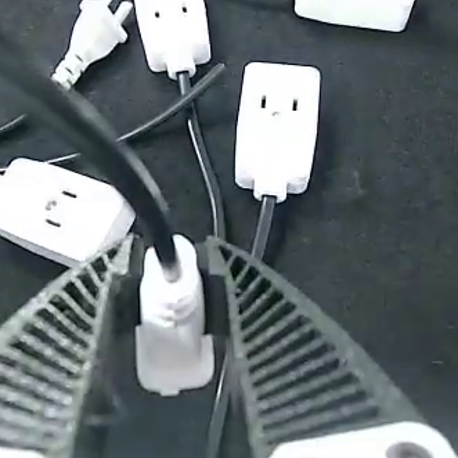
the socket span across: 31 millimeters.
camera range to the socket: 234 millimeters.
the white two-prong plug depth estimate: 118 millimeters.
